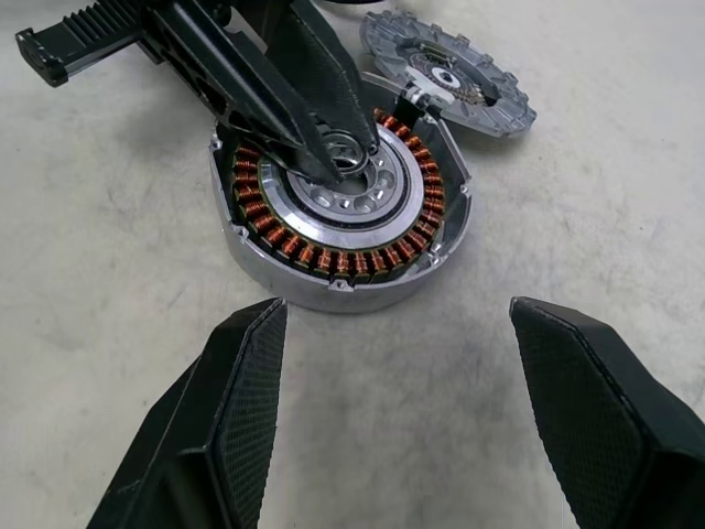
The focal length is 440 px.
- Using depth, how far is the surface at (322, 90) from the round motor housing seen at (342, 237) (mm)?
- Looks like 53 mm.
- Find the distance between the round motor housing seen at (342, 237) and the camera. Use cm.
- It's 13.4 cm away.
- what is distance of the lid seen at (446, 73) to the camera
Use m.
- Estimated at 0.194 m.
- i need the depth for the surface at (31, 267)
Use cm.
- 13.1 cm from the camera.
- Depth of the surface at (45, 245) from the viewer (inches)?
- About 5.3 in from the camera.
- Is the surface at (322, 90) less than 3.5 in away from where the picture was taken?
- No
